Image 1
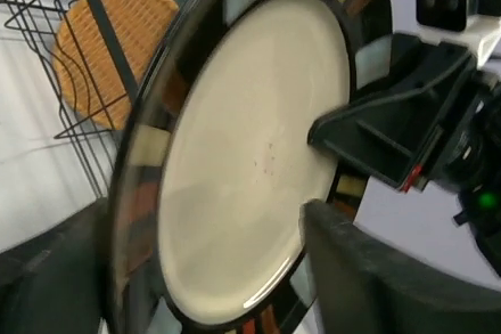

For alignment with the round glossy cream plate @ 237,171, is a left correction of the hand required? No.
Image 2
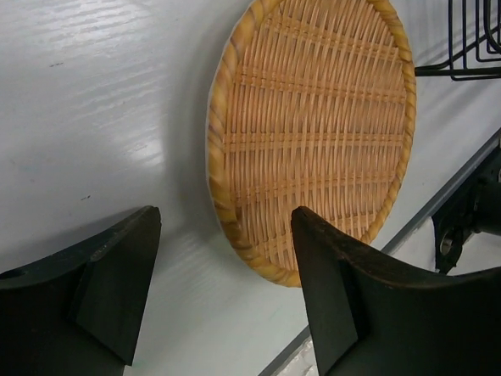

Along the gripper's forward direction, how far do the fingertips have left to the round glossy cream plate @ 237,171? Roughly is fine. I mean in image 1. 4 centimetres from the fingertips.
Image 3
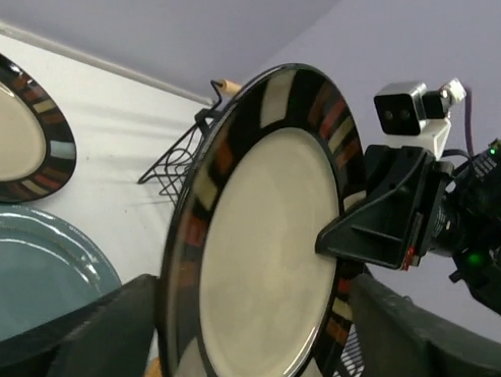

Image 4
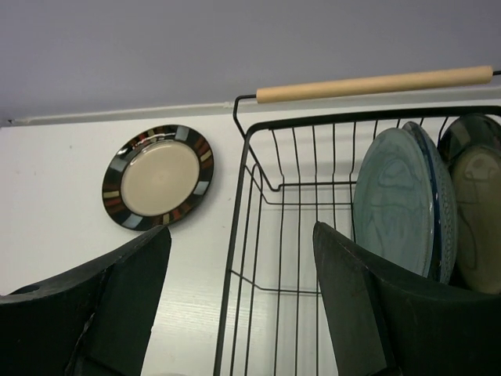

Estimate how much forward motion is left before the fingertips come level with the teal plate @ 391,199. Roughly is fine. About 13 centimetres.
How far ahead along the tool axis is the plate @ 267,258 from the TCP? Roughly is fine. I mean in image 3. The plate @ 267,258: 6 centimetres.
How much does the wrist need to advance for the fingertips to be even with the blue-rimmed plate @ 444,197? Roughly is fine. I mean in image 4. The blue-rimmed plate @ 444,197: 7 centimetres.
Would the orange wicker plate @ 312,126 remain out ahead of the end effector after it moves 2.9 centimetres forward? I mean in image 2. Yes.
